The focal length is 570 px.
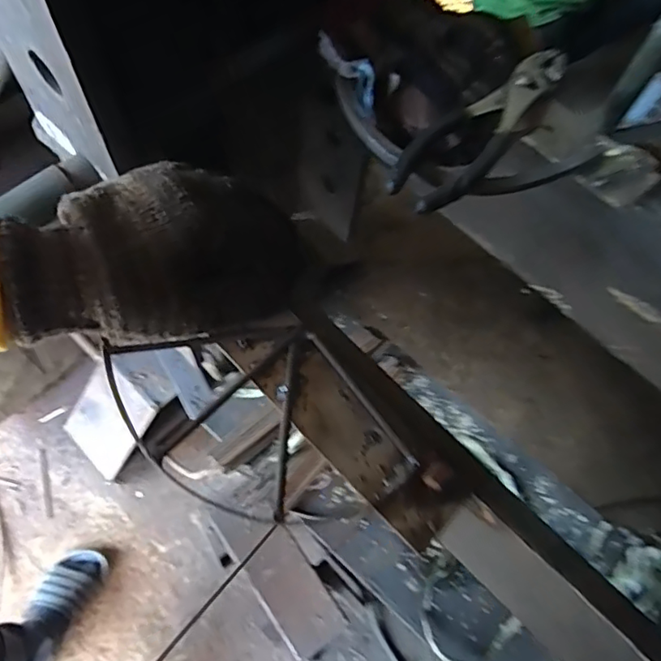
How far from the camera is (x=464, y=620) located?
82.4 cm

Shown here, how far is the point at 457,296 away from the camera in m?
1.505

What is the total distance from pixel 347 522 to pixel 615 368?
843mm

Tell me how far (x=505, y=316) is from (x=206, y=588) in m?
0.967

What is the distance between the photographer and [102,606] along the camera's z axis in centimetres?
113.9

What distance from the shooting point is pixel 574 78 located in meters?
1.555

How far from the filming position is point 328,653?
44.79 inches

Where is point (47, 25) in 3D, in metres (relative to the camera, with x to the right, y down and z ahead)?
(-0.151, -0.163, 0.303)

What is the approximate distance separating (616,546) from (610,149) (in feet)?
2.186

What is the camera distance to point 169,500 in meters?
1.231

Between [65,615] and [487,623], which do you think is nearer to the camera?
[487,623]

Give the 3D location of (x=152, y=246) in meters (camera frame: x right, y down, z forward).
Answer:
(-0.096, -0.045, 0.306)

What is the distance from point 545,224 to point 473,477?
323mm

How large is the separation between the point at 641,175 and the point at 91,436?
42.52 inches

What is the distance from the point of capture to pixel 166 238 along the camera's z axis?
0.307 meters

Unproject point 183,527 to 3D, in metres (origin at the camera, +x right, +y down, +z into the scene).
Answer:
(-0.314, 0.421, 1.213)

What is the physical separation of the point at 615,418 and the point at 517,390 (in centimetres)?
22.8

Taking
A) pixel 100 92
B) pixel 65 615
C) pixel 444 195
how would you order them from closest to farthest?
pixel 444 195, pixel 100 92, pixel 65 615

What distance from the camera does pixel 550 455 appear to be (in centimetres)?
143.6

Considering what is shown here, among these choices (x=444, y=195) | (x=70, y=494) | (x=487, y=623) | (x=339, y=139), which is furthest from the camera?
(x=70, y=494)

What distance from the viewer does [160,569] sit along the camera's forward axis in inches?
46.20

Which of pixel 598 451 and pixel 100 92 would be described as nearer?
pixel 100 92

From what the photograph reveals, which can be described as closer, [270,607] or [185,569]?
[270,607]
